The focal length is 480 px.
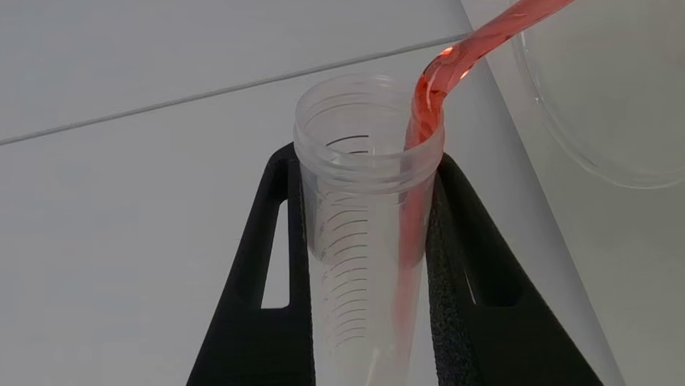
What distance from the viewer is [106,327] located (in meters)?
0.338

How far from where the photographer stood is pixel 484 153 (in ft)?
1.277

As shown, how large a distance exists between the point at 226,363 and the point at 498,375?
3.9cm

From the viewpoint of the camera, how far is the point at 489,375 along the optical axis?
0.068 m

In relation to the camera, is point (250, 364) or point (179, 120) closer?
point (250, 364)

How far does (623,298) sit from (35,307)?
41.7cm

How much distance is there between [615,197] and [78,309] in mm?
379

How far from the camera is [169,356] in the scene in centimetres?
33.2

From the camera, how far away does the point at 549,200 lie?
1.245 feet

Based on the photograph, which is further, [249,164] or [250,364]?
[249,164]

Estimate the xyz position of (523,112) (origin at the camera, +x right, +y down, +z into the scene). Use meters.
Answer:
(0.147, -0.065, 0.391)

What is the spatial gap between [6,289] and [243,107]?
0.226 m

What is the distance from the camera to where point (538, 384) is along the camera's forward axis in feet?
0.217

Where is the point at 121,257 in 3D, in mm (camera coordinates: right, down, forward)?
(-167, 48, 354)

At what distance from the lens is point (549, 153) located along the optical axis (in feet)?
1.239

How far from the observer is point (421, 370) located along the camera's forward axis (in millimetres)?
320

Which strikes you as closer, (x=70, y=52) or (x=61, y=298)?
(x=61, y=298)

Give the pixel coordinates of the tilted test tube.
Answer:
(365, 226)
